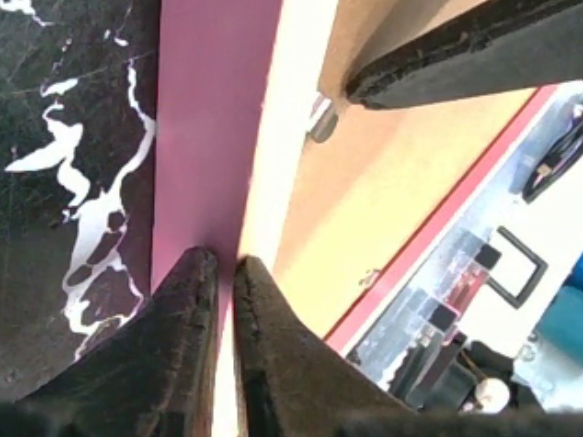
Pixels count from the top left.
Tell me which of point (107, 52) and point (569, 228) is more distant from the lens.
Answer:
point (569, 228)
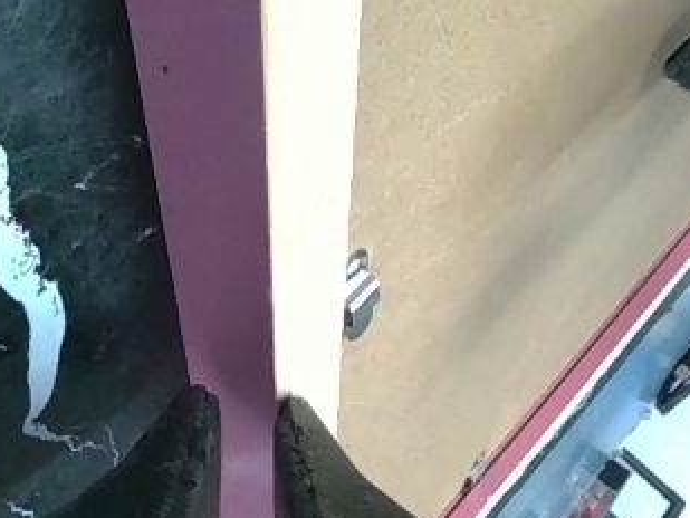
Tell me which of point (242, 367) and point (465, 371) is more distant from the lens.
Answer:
point (465, 371)
